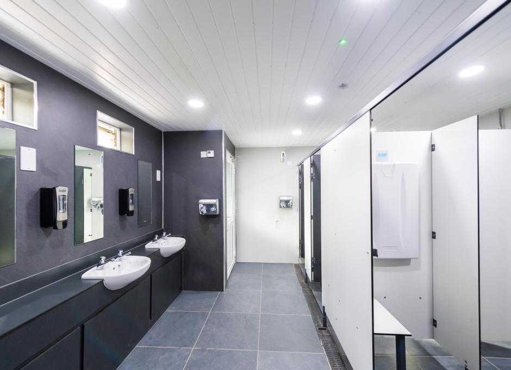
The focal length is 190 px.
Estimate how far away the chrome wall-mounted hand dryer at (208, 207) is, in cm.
311.7
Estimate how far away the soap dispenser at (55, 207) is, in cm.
146.7
